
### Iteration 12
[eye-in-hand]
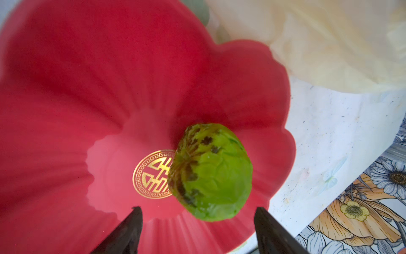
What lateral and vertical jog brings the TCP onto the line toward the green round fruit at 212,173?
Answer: Right 1.0 cm / up 2.5 cm.

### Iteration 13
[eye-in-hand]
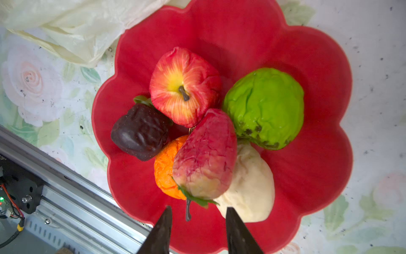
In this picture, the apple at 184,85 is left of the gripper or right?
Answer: Left.
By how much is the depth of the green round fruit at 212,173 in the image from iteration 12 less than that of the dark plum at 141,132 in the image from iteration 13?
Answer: 4.5 cm.
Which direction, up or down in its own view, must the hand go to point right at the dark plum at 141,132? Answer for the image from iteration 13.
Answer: Up.
